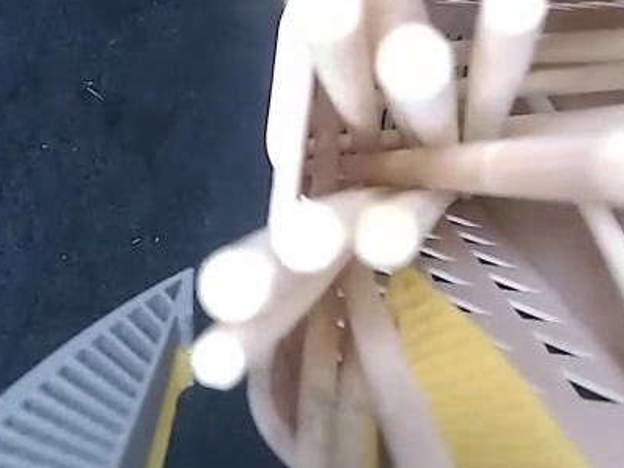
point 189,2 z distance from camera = 0.228m
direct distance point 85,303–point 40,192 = 0.044m
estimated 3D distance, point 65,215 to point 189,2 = 0.087m
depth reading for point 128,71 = 0.233m
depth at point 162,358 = 0.108m
